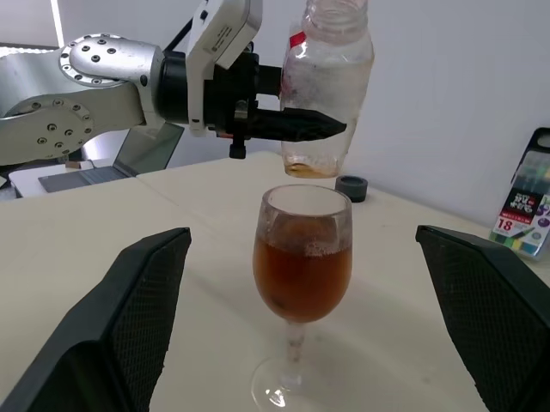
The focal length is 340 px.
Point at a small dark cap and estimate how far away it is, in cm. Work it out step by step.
Position in the image: (350, 186)
Edge pixels: (334, 186), (366, 190)
Size in the image = sqrt((366 - 334)**2 + (190 - 186)**2) = 32 px
Physical size ~ 5.9 cm
Depth = focal length * physical size / size in the image = 340 * 5.9 / 32 = 62.7 cm
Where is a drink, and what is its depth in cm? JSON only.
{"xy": [302, 274], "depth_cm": 20.9}
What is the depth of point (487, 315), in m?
0.071
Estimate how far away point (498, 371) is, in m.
0.068
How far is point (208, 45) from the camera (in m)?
0.192
